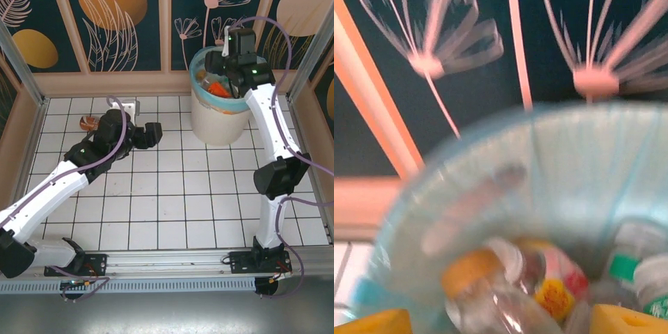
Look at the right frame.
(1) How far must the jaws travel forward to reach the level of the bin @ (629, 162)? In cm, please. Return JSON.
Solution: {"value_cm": 15}
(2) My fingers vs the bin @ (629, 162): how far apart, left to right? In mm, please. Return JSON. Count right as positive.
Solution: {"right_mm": 90}
